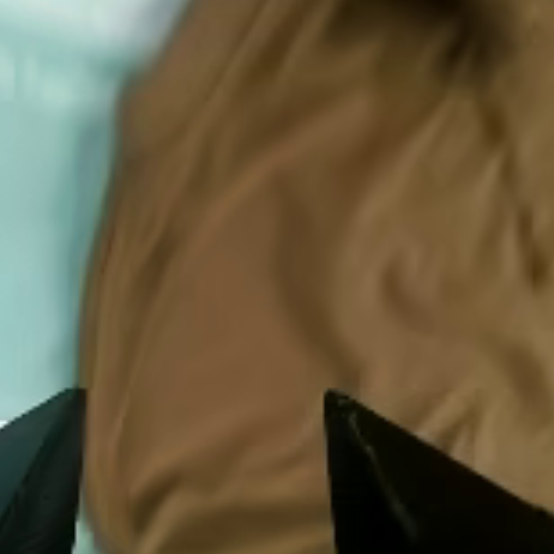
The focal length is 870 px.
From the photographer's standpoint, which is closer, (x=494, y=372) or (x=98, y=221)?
(x=98, y=221)

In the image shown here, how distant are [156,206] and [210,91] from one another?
0.043 metres

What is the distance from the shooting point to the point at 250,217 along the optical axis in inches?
12.68

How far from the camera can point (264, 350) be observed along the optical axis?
1.153ft

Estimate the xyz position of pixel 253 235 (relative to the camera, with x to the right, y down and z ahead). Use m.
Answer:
(-0.009, -0.016, 0.327)

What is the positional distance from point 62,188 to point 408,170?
5.88 inches

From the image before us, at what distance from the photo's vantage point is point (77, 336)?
11.68 inches

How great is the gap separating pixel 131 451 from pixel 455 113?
189mm

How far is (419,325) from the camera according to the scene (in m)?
0.398

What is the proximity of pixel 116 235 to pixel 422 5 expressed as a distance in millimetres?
145

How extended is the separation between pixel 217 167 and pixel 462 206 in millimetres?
131

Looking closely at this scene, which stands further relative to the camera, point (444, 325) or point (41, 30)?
point (444, 325)

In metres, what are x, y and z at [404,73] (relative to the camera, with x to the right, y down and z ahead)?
(0.049, -0.078, 0.337)

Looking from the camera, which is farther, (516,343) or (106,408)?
(516,343)

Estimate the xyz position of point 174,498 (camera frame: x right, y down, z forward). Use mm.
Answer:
(-42, 91, 353)

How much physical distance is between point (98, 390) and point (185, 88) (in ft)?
0.367

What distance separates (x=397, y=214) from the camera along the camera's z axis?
365mm

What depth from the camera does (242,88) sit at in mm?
298

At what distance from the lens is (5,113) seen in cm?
25.2

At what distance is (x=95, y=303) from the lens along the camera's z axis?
0.295 meters

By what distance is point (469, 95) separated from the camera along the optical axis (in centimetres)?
36.2
